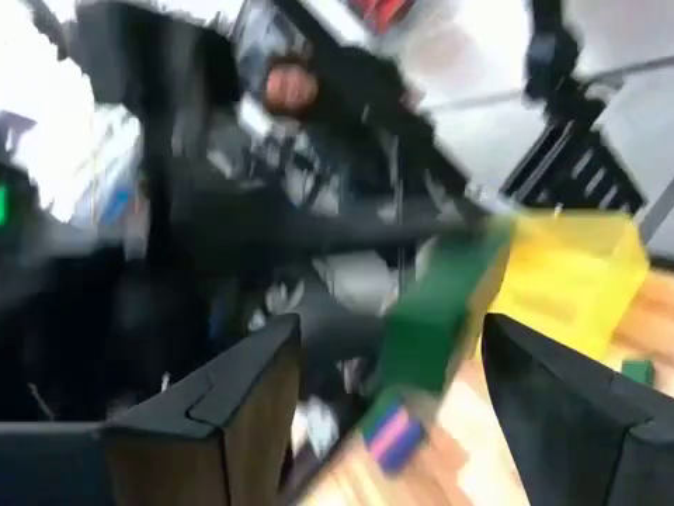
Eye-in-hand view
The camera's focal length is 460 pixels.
**Question:** Estimate the camera's range to the spot at column 656, row 204. I need it in centimeters. Use a full sentence.
**Answer:** The range from the camera to the spot at column 656, row 204 is 162.3 cm.

**Question:** Estimate the camera's range to the spot at column 635, row 451. I need it in centimeters. Use a full sentence.
**Answer:** The range from the camera to the spot at column 635, row 451 is 5.6 cm.

**Question:** Estimate the camera's range to the spot at column 77, row 347. I need it in centimeters. Use a full sentence.
**Answer:** The range from the camera to the spot at column 77, row 347 is 13.4 cm.

**Question:** Estimate the camera's range to the spot at column 516, row 38. I need it in centimeters. Use a full sentence.
**Answer:** The range from the camera to the spot at column 516, row 38 is 364.7 cm.

**Question:** Estimate the camera's range to the spot at column 553, row 390. I need it in centimeters. Use a full sentence.
**Answer:** The range from the camera to the spot at column 553, row 390 is 7.4 cm.

**Question:** Estimate the camera's range to the spot at column 222, row 33. I need it in centimeters. Use a full sentence.
**Answer:** The range from the camera to the spot at column 222, row 33 is 15.3 cm.

